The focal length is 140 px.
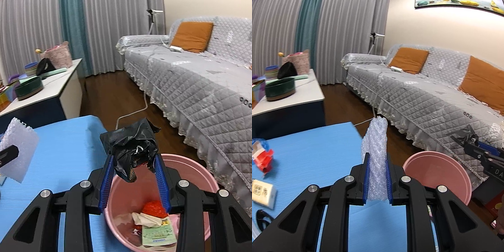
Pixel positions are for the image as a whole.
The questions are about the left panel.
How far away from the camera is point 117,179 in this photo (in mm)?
298

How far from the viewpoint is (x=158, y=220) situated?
355mm

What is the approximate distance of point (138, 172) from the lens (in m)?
0.339

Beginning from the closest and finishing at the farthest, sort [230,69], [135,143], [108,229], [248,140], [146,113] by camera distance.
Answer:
[135,143]
[108,229]
[248,140]
[230,69]
[146,113]

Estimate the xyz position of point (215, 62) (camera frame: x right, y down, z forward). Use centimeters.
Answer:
(52.2, -37.6, 61.9)

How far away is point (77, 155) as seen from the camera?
0.324 m

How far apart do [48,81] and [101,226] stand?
2.344 feet

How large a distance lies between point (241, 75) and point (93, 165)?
68.5 centimetres

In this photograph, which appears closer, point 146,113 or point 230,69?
point 230,69

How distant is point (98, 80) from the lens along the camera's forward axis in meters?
1.902

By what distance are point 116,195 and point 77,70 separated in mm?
952

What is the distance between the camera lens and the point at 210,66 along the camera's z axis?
525 millimetres

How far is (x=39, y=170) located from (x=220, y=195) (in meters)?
0.365

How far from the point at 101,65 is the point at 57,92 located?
188.7cm

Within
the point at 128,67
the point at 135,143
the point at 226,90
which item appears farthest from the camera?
the point at 128,67

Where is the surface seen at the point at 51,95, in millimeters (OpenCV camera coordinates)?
(-261, -104, 421)

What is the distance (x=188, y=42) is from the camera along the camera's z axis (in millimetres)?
1060

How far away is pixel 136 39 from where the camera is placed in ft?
4.923

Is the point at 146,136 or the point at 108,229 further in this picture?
the point at 108,229

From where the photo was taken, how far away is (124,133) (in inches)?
4.97

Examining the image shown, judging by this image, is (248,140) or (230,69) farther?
(230,69)

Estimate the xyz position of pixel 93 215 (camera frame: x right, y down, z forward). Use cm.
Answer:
(-5.9, 15.7, 19.8)

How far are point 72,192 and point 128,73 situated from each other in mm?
1669
